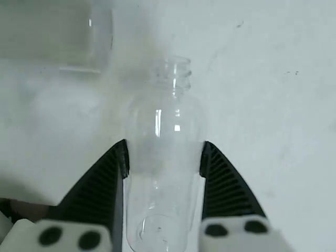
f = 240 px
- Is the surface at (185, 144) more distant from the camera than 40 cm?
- no
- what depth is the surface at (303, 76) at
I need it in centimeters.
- about 15.3 cm
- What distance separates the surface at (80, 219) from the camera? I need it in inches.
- about 3.2 in
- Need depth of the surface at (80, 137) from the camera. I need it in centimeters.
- about 17.5 cm
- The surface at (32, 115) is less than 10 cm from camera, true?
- no
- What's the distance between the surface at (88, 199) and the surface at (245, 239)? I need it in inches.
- about 2.3 in
